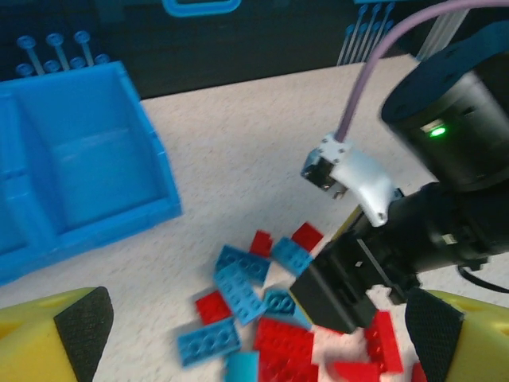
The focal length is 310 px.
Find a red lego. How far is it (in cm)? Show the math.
Pixel: (306, 236)
Endpoints: (298, 229), (316, 244)
Apparent size = √((316 - 298)² + (244 - 229)²) = 23 px
Physical size ≈ 3.1 cm
Distance = focal length × physical size / apparent size = 310 × 3.1 / 23 = 41.8 cm
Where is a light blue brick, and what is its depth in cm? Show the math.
Pixel: (216, 340)
Endpoints: (179, 352), (237, 333)
Apparent size = √((237 - 179)² + (352 - 333)²) = 61 px
Physical size ≈ 6.3 cm
Distance = focal length × physical size / apparent size = 310 × 6.3 / 61 = 32.0 cm
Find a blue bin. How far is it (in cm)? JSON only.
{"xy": [87, 182], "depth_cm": 45.0}
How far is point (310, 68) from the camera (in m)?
0.702
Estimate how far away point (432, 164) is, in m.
0.168
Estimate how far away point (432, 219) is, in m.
0.199
